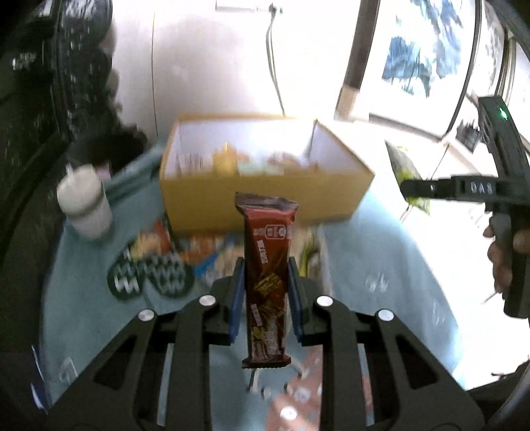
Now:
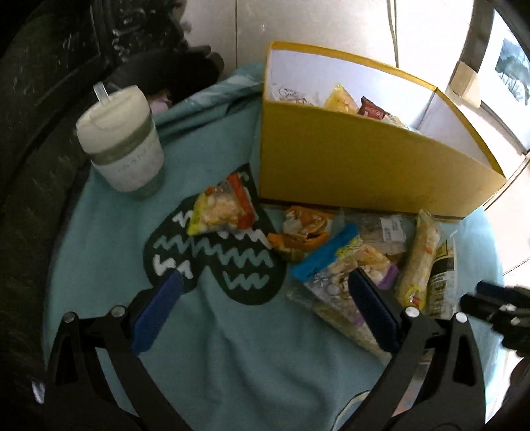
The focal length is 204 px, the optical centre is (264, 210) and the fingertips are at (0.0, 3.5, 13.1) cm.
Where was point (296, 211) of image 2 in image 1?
[196, 237]
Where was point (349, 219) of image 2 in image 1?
[230, 236]
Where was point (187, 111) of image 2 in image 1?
[124, 180]
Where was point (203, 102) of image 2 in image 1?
[134, 172]
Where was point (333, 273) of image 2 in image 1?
[217, 270]
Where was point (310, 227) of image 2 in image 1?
[203, 245]
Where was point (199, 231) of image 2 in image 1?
[139, 258]
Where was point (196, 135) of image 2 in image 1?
[131, 197]
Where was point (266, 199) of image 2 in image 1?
[178, 231]
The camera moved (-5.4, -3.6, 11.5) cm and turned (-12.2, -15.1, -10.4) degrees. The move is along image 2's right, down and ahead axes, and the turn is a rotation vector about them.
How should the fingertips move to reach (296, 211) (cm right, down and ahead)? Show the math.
Same point in image 1: (196, 237)
Lens distortion: too large to triangulate
Estimated depth ≈ 19.5 cm
Right of the camera = (x - centre x) * depth / focal length = (296 - 264) * 19.5 / 204 = 3.1 cm
Down from the camera = (y - centre y) * depth / focal length = (211 - 210) * 19.5 / 204 = 0.1 cm
From the fingertips = (right, down, depth) - fingertips = (3.1, 0.1, 19.5) - (0.0, 3.5, 13.1) = (3.1, -3.4, 6.4) cm
Is that point where the fingertips would close? no
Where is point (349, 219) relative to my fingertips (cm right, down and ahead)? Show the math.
Same point in image 1: (230, 236)
Lens distortion: too large to triangulate
Estimated depth ≈ 19.2 cm
Right of the camera ≈ 8.6 cm
Down from the camera ≈ 0.9 cm
From the fingertips = (right, down, depth) - fingertips = (8.6, 0.9, 19.2) - (0.0, 3.5, 13.1) = (8.6, -2.6, 6.1) cm
Is that point where the fingertips would close? no
